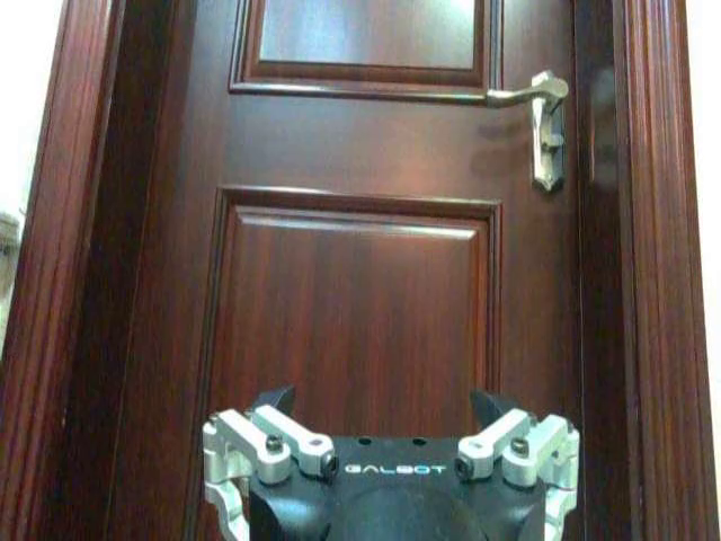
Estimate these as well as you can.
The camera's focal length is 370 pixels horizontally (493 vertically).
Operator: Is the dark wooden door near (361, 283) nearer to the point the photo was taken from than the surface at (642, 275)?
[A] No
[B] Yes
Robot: A
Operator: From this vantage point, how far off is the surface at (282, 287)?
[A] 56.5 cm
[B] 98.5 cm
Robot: A
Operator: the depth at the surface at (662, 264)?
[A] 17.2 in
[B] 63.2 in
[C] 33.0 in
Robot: A
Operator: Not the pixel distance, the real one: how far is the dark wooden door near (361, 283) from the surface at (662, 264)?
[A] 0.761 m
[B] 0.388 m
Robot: B
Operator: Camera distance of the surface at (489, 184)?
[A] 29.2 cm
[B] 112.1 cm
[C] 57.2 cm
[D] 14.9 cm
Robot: C
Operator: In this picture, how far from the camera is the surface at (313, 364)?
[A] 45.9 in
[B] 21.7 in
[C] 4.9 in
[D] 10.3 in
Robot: B
